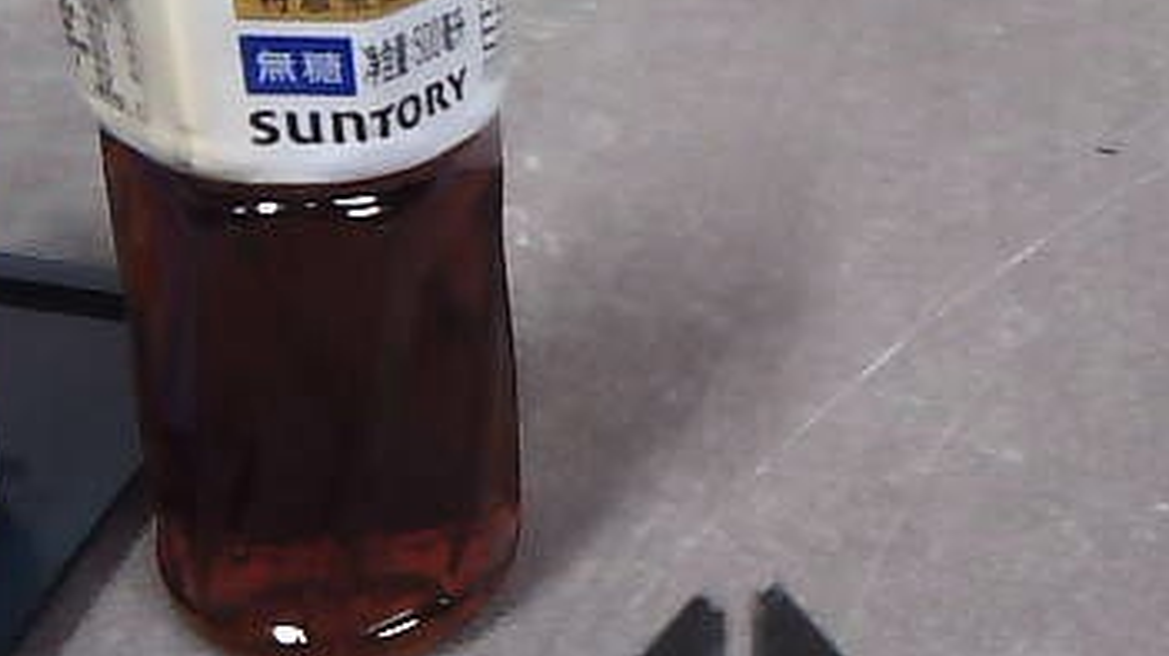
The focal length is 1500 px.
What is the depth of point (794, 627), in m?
0.113
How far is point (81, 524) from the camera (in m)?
0.275
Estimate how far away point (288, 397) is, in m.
0.226
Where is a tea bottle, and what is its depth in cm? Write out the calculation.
Pixel: (294, 58)
Edge pixels: (85, 91), (503, 58)
Span in the image = √((503 − 85)² + (91 − 58)²) = 419 px
Actual span ≈ 5.7 cm
Distance from the camera = focal length × actual span ÷ span in the image = 1500 × 5.7 ÷ 419 = 20.4 cm
